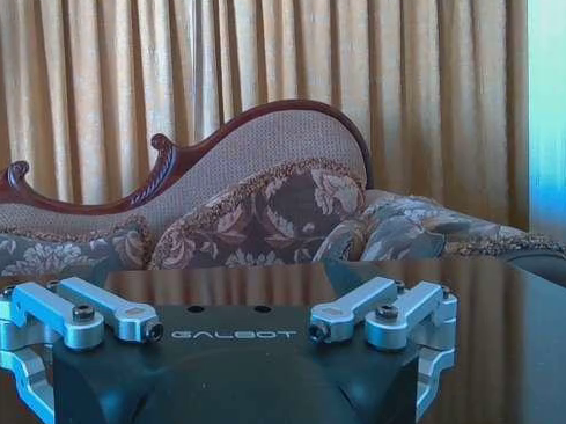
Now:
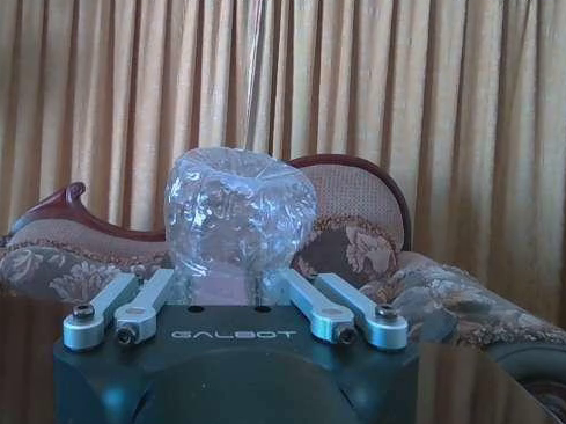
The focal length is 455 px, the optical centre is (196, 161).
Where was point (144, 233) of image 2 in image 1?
[99, 206]
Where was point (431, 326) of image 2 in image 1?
[419, 248]
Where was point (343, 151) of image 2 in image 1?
[295, 97]
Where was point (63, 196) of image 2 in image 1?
[4, 178]
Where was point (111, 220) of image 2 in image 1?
[62, 198]
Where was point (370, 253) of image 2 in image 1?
[338, 193]
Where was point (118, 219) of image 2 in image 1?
[69, 196]
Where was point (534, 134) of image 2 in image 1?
[473, 64]
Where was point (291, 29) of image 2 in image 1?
out of view
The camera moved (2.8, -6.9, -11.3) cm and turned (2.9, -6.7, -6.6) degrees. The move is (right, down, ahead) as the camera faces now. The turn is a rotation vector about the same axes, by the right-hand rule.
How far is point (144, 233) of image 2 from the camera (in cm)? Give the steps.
In image 1: (99, 206)
Lens distortion: small
Corrected for the turn = (99, 206) rotated by (-2.9, 6.7, 6.6) degrees = (147, 220)
Parallax in y = 220 - 233 = -13 px
Pixels from centre = 220 - 161 = 59 px
Depth = (focal length * move down - pixels from centre * move ahead) / parallax = (455 * (-6.9) - 59 * (-11.3)) / (-13) = (-3139.5 - (-666.7)) / (-13) = -2472.8 / (-13) = 190.2 cm
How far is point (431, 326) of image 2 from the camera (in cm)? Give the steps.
In image 1: (419, 248)
Lens distortion: small
Corrected for the turn = (419, 248) rotated by (-2.9, 6.7, 6.6) degrees = (479, 309)
Parallax in x = 479 - 431 = 48 px
Pixels from centre = 479 - 196 = 283 px
Depth = (focal length * move right - pixels from centre * move ahead) / parallax = (455 * 2.8 - 283 * (-11.3)) / 48 = (1274 - (-3197.9)) / 48 = 4471.9 / 48 = 93.2 cm
